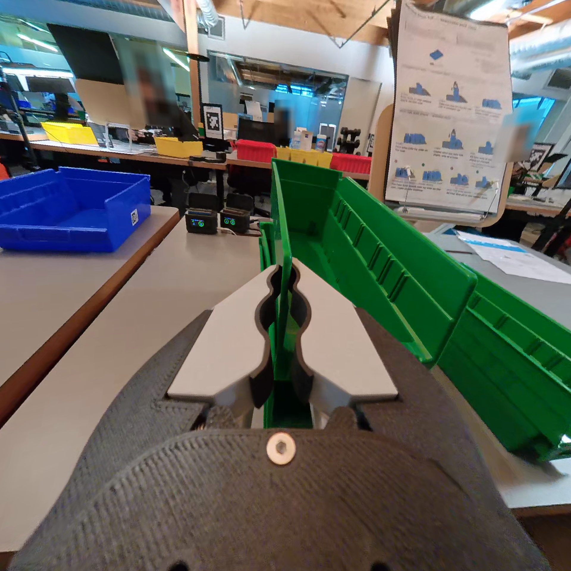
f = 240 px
So how far away from us is the top bin @ column 371, row 262 in this picture?
Answer: 23.5 cm
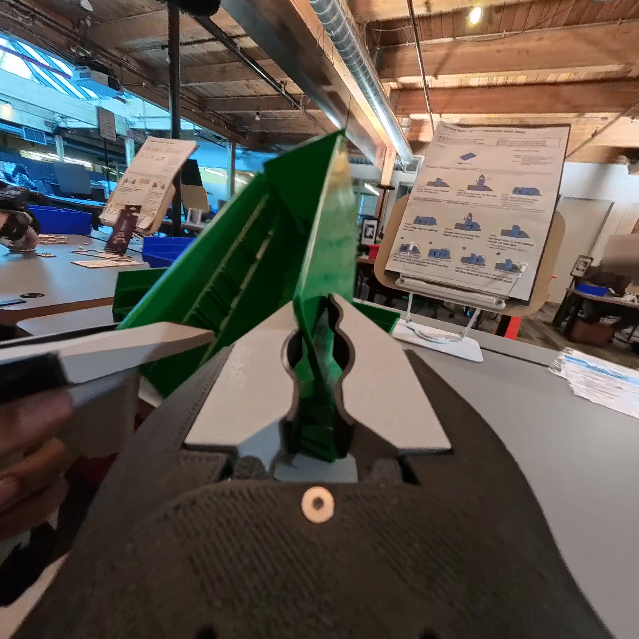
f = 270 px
So how far away from us is the raised green bin @ column 249, row 249 in this picture?
Answer: 25.3 cm
